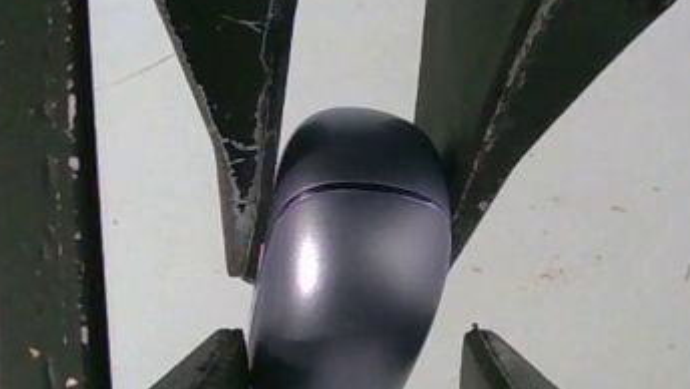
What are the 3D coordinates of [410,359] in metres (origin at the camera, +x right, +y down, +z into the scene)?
(0.010, 0.026, 0.131)

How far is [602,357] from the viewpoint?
1.115ft

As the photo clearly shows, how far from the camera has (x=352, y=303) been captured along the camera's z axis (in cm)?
12.3

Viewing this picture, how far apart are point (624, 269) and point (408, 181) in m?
0.246

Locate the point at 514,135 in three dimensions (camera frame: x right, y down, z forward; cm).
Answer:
(2.4, -0.8, 12.5)

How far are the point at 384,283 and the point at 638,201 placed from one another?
0.256m

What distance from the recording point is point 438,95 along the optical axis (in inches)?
5.76

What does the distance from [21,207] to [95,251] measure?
0.129 feet

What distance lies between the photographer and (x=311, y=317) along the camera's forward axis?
12.4cm

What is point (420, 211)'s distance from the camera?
12.6 centimetres

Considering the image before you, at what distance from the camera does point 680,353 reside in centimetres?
33.6

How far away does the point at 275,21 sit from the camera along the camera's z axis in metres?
0.104

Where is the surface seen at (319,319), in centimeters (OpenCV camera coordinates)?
(-0.4, 1.8, 12.4)

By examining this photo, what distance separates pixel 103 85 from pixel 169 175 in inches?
2.11

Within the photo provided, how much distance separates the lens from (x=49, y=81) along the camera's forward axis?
39.5cm

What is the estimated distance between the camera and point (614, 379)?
13.29 inches

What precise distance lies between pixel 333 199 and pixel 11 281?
293 millimetres

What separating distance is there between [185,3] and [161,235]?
285 millimetres
